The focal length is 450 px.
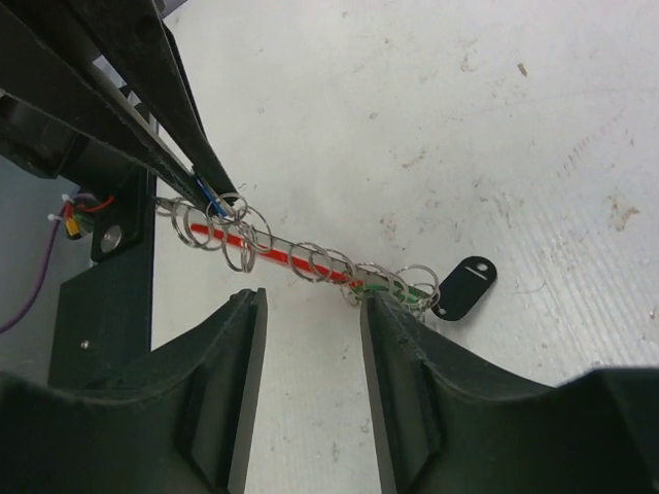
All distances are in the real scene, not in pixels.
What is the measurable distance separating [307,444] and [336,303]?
0.09 metres

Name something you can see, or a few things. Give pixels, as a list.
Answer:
- green key (394, 294)

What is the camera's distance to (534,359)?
0.23 m

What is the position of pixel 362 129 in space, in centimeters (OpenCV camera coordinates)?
(2.6, -9.3, 35.4)

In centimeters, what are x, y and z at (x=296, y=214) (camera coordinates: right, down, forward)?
(-2.6, -2.5, 35.3)

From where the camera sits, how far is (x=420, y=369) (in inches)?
3.21

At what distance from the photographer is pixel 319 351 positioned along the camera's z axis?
0.29 m

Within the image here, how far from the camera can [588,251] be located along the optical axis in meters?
0.24

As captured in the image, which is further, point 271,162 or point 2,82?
point 271,162

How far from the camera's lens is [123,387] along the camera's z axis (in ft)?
0.23

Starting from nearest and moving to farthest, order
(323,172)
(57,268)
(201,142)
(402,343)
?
(402,343) < (201,142) < (323,172) < (57,268)

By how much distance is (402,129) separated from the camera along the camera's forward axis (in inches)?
13.20

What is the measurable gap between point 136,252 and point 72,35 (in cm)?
34.1

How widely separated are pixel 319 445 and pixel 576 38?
309 millimetres

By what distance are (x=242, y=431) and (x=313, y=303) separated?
0.21 metres

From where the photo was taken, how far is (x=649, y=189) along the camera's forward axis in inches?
9.38

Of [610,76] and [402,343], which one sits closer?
[402,343]

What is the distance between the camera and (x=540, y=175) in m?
0.27
